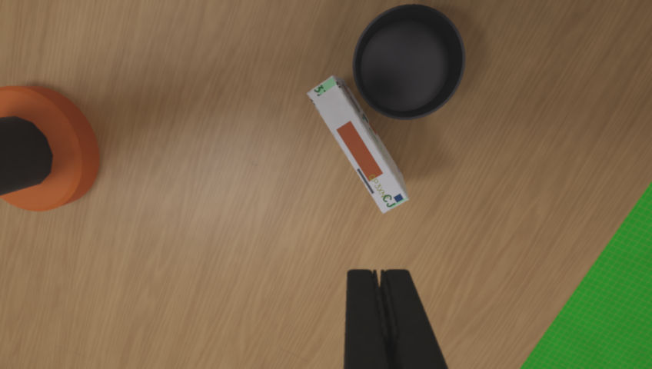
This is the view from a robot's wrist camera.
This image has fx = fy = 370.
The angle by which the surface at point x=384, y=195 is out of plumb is 90°.
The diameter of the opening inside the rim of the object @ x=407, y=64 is 5.6 cm.
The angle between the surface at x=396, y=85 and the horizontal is 0°.
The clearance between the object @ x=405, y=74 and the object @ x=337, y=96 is 0.6 cm.
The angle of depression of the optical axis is 74°.
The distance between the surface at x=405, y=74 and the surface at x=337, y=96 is 6.3 cm.
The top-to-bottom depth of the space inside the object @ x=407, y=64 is 2.9 cm.
